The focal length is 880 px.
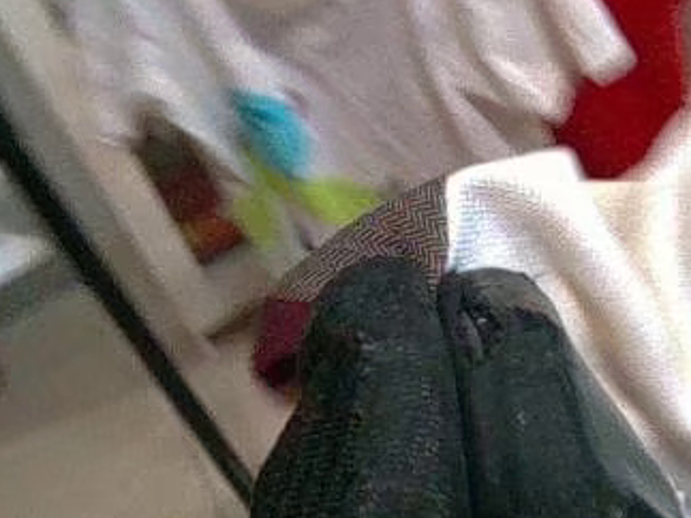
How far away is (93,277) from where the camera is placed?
2.158 feet

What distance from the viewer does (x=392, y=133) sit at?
27.45 inches

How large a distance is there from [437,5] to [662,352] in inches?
21.22

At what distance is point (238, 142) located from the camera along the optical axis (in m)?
0.721

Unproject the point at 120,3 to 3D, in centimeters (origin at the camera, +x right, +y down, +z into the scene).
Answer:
(-17.1, -19.4, 65.7)

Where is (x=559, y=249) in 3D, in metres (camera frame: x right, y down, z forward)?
(0.025, -0.001, 0.103)

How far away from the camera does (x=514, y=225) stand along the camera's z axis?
10.5cm

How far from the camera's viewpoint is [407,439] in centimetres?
6.3

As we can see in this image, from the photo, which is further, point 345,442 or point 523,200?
point 523,200

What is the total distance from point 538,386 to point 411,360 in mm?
10

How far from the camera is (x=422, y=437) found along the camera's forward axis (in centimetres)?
6.4

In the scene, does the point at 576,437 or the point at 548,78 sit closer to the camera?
the point at 576,437

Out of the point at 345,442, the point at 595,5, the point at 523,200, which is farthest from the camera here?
the point at 595,5

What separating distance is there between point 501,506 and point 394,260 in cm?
3.4

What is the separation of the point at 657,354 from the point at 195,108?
64.0 centimetres

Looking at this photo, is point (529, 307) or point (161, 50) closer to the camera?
point (529, 307)

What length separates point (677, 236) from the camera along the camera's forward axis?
0.347 feet

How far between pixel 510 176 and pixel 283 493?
0.055 metres

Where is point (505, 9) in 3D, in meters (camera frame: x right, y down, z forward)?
(0.110, -0.171, 0.590)

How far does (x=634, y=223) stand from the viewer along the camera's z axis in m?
0.109

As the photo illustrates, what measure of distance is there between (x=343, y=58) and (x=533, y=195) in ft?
1.907

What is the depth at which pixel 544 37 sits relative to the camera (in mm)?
596

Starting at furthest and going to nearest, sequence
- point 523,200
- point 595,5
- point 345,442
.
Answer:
point 595,5, point 523,200, point 345,442
